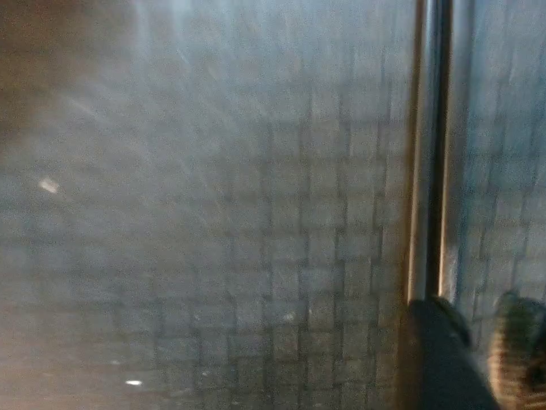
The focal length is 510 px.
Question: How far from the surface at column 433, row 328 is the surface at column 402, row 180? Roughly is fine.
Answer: Around 6 centimeters.

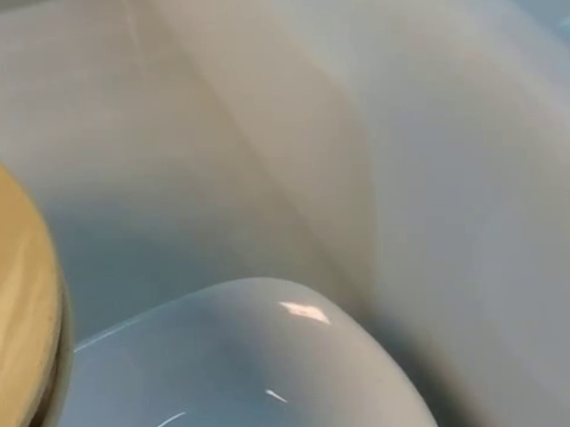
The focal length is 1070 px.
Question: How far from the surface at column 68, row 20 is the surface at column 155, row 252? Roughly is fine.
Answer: Around 19 centimeters.

